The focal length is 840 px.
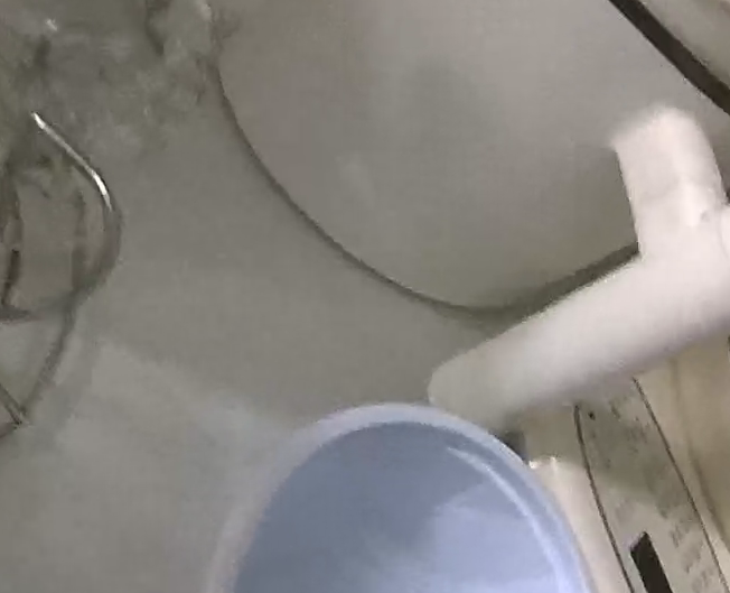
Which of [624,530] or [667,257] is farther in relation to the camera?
[624,530]

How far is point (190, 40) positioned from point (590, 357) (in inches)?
4.59

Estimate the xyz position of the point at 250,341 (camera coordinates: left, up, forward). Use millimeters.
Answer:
(33, -13, 238)

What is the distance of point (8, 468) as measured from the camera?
18.2 cm

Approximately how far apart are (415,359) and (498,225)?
58mm

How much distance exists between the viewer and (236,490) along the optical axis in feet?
0.70

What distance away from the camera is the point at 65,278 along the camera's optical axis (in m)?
0.21

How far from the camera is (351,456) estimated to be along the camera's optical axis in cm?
19.5

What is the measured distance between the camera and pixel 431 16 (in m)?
0.20

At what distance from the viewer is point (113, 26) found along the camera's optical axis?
0.14m

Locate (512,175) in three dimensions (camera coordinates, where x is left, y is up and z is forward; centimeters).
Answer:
(-4.0, 3.3, 22.2)

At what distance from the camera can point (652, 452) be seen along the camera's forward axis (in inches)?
10.74

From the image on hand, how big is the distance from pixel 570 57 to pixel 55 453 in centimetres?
15.6

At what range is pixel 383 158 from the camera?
23.7cm

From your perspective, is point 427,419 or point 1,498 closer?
point 1,498

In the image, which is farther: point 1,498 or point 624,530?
point 624,530

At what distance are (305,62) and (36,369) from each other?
11.5cm

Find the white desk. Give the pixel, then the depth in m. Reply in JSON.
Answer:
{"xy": [143, 312], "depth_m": 0.222}
